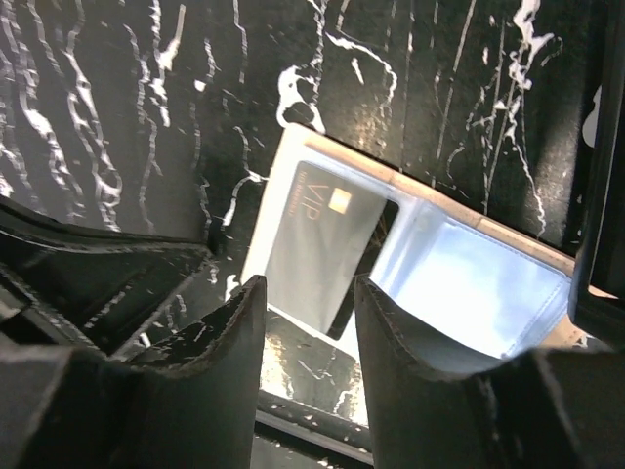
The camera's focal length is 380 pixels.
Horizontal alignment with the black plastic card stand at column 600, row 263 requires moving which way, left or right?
right

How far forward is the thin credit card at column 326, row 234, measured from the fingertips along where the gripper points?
49 mm

